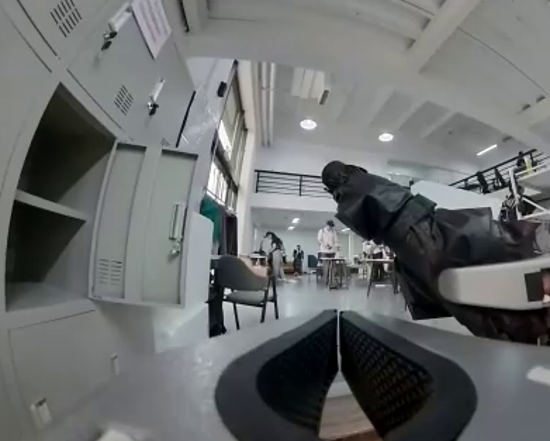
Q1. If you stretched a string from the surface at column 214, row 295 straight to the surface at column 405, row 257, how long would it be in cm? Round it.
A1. 206

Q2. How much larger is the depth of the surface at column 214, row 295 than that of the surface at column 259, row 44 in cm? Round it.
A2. 59

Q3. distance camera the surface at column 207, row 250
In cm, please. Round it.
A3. 136

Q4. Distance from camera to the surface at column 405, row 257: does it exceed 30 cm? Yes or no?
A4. no

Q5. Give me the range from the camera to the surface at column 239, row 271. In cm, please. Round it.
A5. 182

